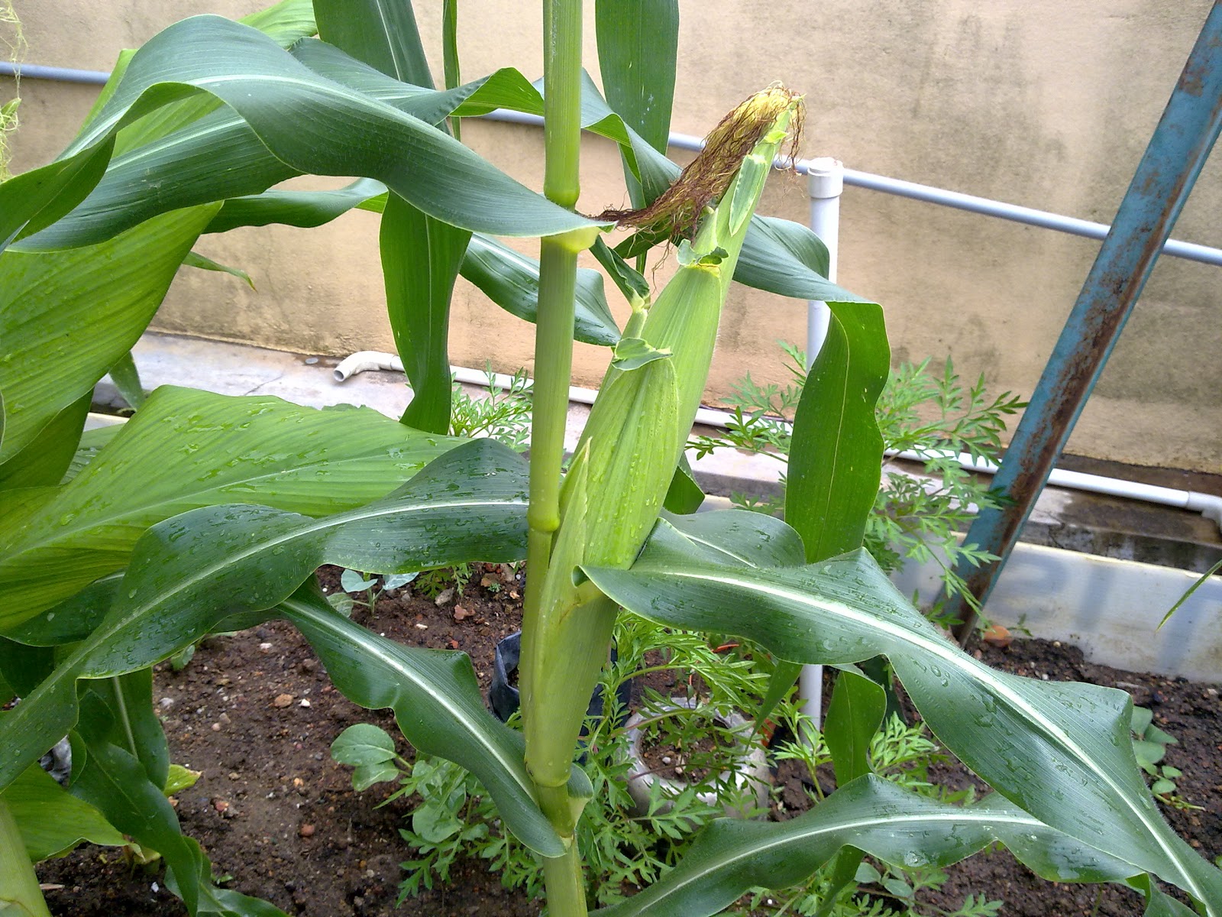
Prompt: Measure the width of the corn ear from the image.
Response: 53 millimeters

Prompt: Would you say the black plant pot or the corn ear is farther from the camera?
Response: The black plant pot

Prompt: The corn ear length?
Response: 388 millimeters

